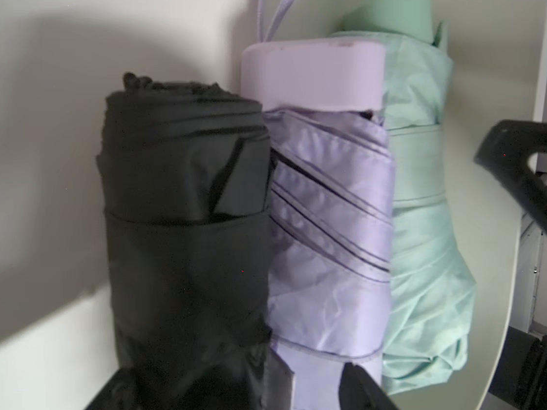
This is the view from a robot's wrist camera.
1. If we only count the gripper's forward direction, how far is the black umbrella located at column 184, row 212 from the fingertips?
Around 0.5 cm forward.
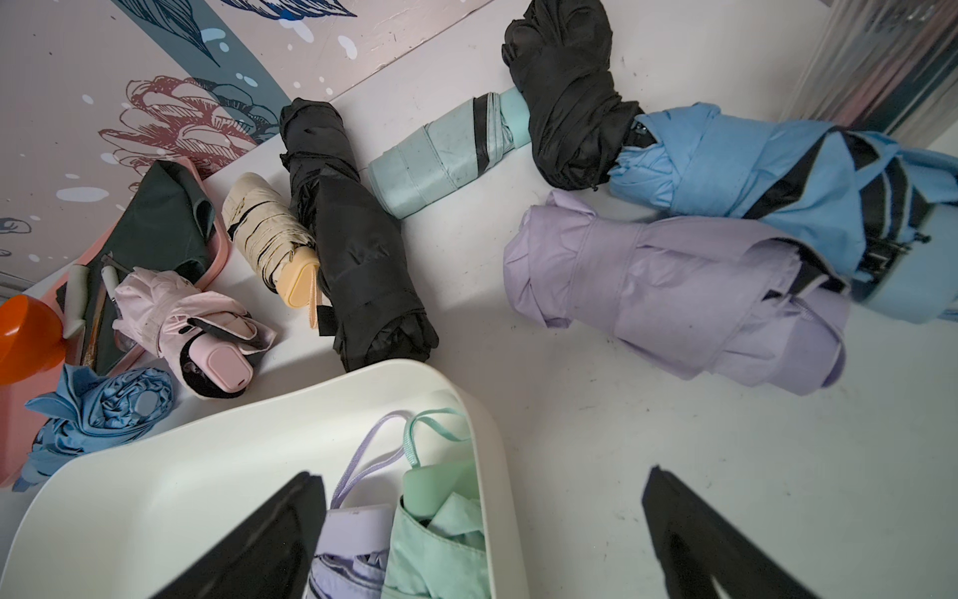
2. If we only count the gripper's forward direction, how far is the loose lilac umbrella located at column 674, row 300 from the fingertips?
Around 9.3 cm forward.
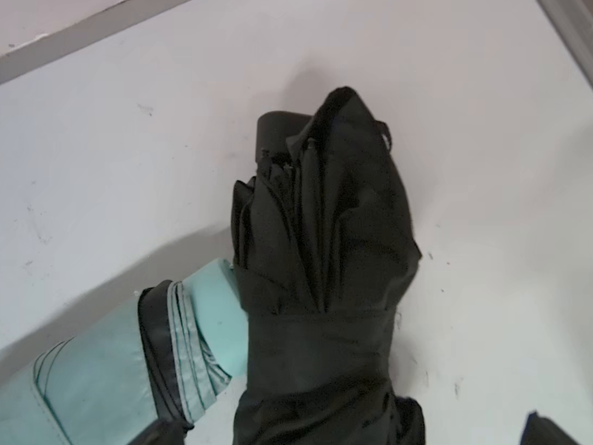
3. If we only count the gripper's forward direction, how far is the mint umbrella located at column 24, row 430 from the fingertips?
Around 4.3 cm forward.
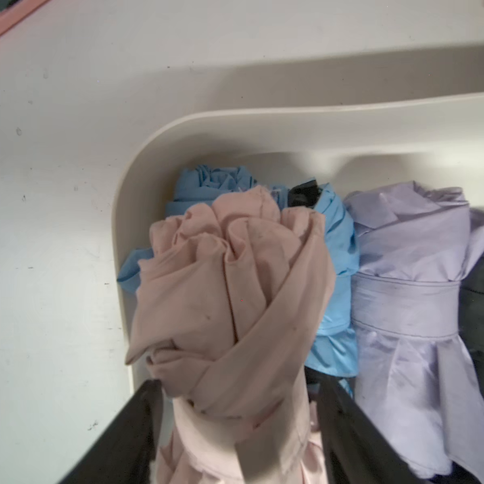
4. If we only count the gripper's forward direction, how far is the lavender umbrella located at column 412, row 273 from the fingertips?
Around 5.2 cm forward.
